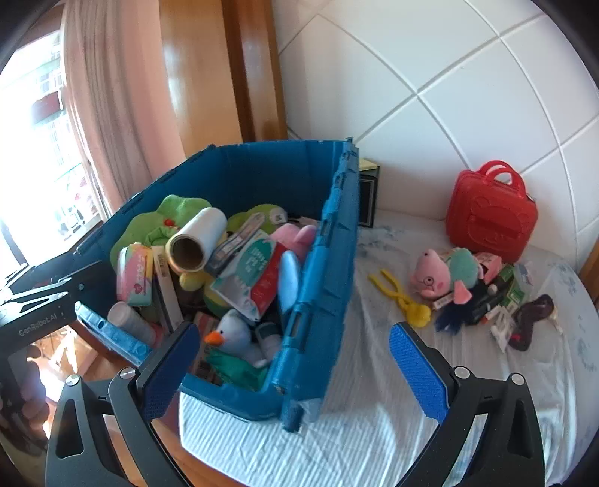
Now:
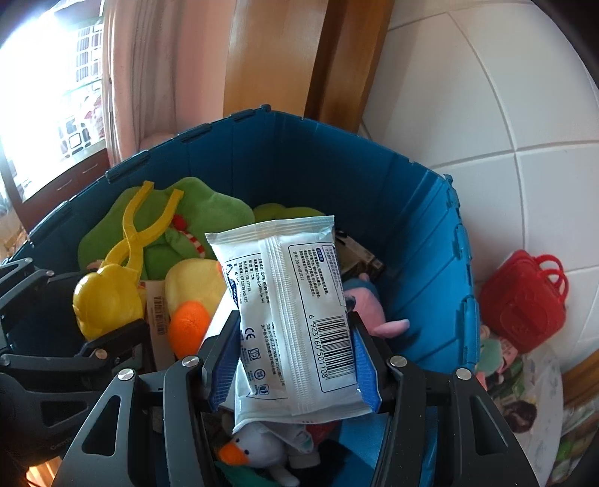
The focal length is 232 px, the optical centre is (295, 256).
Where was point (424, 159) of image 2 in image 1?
[348, 136]
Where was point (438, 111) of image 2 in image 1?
[342, 94]
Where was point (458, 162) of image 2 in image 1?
[375, 126]
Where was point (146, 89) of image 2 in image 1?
[121, 162]
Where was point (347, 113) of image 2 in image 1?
[274, 127]
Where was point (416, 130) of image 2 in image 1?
[332, 117]
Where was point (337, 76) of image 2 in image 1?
[256, 103]
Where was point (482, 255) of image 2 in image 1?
[434, 192]
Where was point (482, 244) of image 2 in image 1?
[429, 182]
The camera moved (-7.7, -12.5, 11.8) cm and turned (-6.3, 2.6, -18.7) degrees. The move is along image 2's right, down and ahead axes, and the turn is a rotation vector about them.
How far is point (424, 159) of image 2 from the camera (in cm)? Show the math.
Match in image 1: (348, 136)
Lens distortion: too large to triangulate
Estimated depth ≈ 50.6 cm
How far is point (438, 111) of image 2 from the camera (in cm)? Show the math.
Match in image 1: (342, 94)
Lens distortion: too large to triangulate
Estimated depth ≈ 40.5 cm
